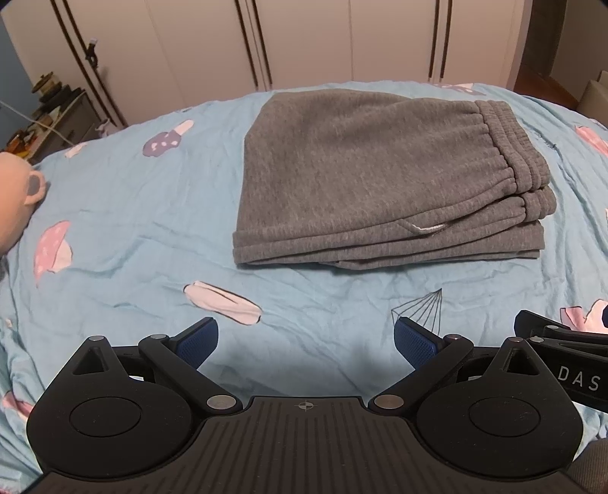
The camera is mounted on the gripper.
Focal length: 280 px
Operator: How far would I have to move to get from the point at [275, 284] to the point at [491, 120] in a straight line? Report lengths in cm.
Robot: 33.9
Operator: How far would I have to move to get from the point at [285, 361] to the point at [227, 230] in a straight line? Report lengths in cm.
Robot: 17.7
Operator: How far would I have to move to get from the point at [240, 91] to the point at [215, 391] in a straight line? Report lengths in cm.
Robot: 148.0
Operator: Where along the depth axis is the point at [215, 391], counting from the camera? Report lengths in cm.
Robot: 6.4
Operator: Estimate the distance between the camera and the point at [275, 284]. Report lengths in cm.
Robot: 30.7
